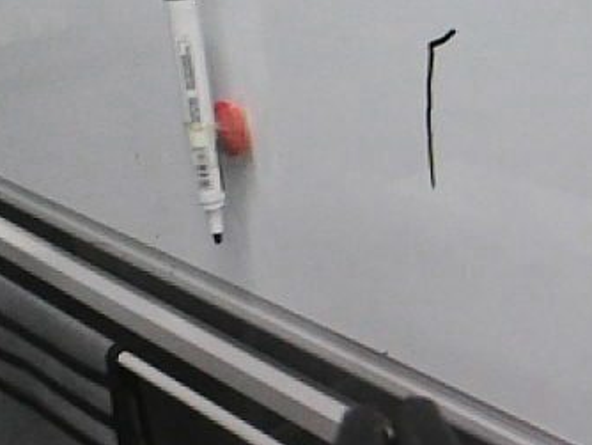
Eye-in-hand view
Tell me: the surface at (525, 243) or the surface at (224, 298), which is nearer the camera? the surface at (525, 243)
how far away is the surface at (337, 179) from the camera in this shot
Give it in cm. around 41.1 centimetres
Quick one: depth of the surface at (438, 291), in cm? around 38.8 centimetres
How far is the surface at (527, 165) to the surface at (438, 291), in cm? around 8.3 centimetres
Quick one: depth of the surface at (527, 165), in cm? around 32.9 centimetres
